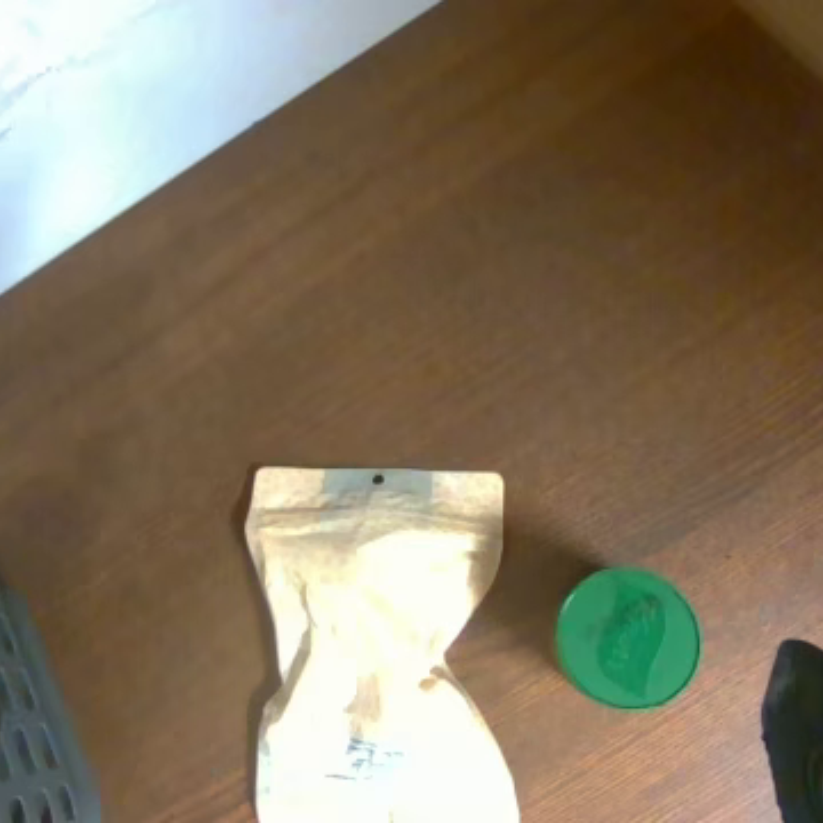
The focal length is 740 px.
left or right of the gripper, the green-lidded jar @ [629, 641]?
right
Robot, how far forward along the tool axis is the green-lidded jar @ [629, 641] from your fingertips?
about 20.0 cm
What is the lateral distance, with direction, from the gripper tips to the beige paper pouch @ [376, 540]?
0.8 cm left
How far must the end effector move forward until its tips are level with the beige paper pouch @ [376, 540]?
about 28.8 cm
